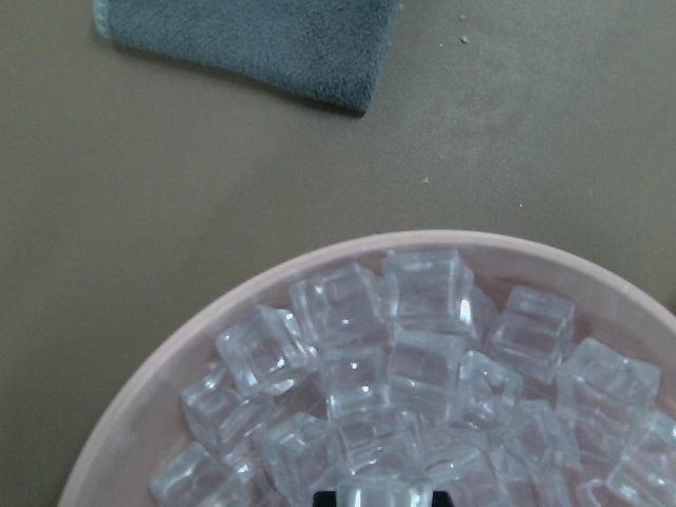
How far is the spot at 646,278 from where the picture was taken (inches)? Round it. 9 in
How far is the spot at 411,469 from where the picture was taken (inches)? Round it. 6 in
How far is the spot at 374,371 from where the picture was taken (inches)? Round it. 6 in
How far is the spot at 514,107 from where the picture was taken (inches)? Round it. 9 in
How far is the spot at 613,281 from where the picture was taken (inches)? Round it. 9 in
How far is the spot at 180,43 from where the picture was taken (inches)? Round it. 8 in
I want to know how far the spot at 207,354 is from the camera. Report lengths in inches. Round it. 6 in
